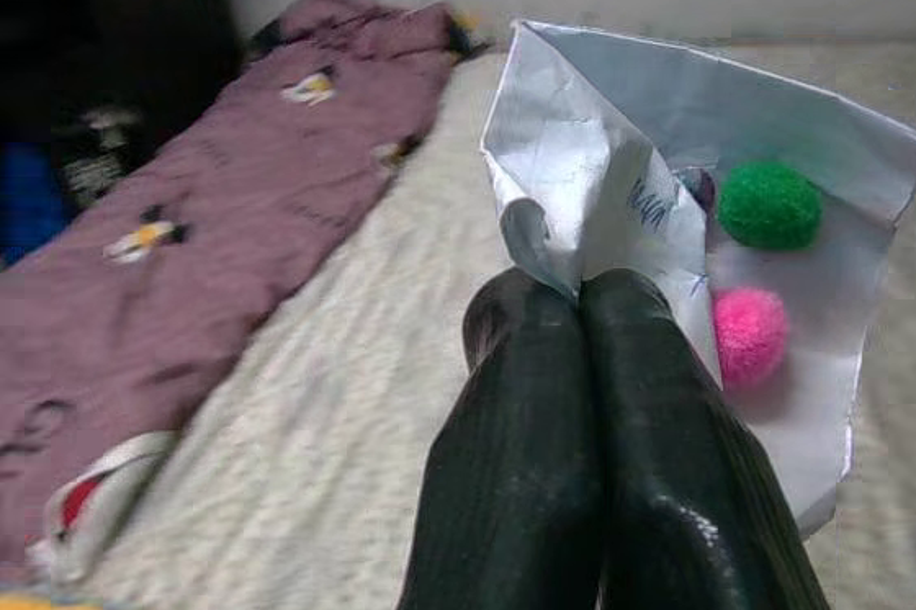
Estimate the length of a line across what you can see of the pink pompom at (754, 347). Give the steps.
True size: about 2.0 cm
Edge pixels: (746, 287), (759, 384)
Size in the image = sqrt((759 - 746)^2 + (384 - 287)^2) = 98 px
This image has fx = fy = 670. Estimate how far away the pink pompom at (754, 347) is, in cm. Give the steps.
Distance = focal length * true size / size in the image = 670 * 2.0 / 98 = 13.7 cm
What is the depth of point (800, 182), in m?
0.13
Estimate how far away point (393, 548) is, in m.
0.48
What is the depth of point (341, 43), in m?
1.29
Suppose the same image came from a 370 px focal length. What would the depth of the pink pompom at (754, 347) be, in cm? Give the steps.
Distance = focal length * true size / size in the image = 370 * 2.0 / 98 = 7.6 cm
